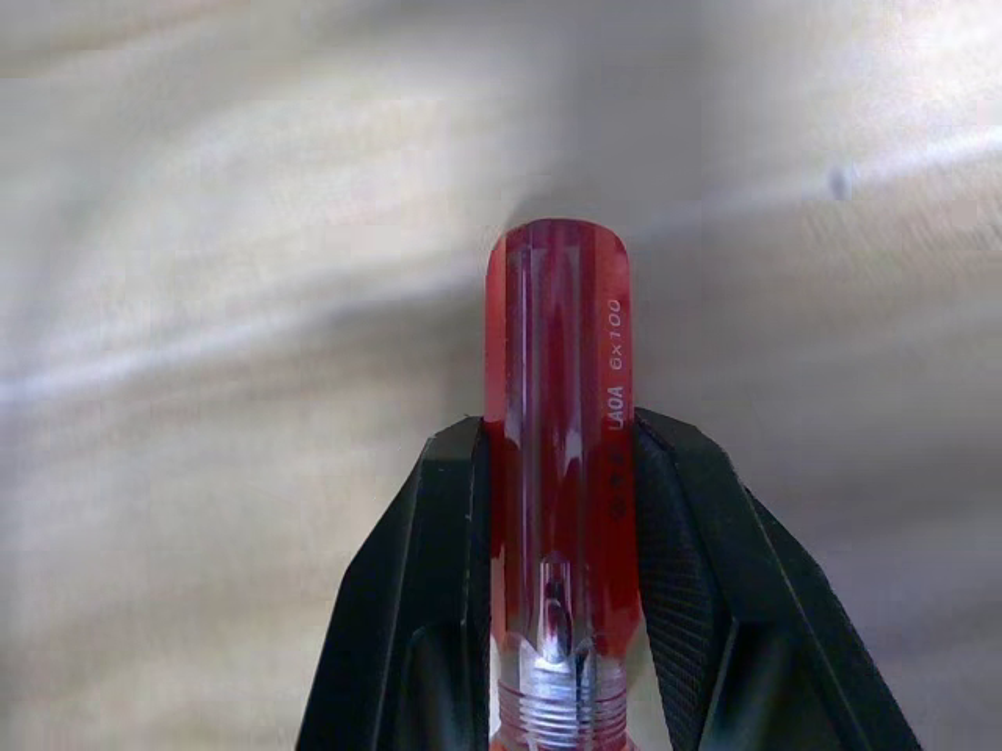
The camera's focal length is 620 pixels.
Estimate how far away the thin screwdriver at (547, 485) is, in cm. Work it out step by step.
Physical size ~ 2.0 cm
Edge pixels: (493, 486), (632, 484)
Size in pixels = sqrt((632 - 493)**2 + (486 - 484)**2) = 139 px
Distance from the camera = focal length * physical size / size in pixels = 620 * 2.0 / 139 = 8.9 cm
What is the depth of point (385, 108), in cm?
12.2
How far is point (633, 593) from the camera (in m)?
0.089
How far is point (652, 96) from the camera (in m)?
0.116
